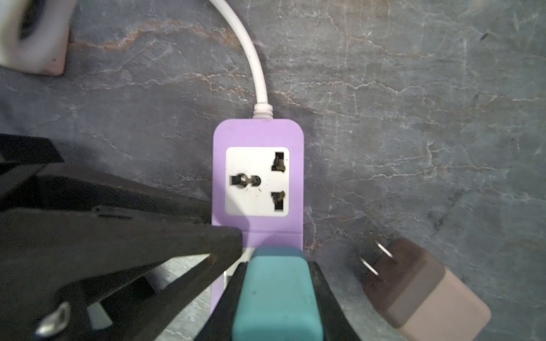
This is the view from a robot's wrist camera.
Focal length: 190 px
### Distance from the teal plug at [274, 298] to pixel [312, 35]? Tell me briefly.
About 14.3 cm, straight-line.

### Is it more than 10 cm from the camera to pixel [312, 35]? Answer yes or no.
yes

### Estimate how far from the lens pixel [221, 84] is. Tell me briefly.
It's 13.6 cm away.

